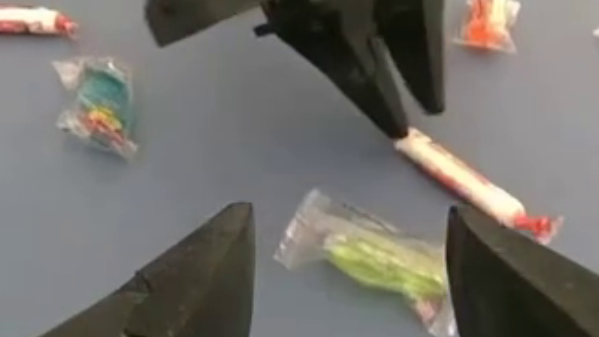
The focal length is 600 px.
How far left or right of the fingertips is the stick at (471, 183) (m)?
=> 0.063 right
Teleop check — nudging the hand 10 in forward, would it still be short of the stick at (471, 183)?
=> No.
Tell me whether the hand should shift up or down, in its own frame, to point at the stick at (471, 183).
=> down
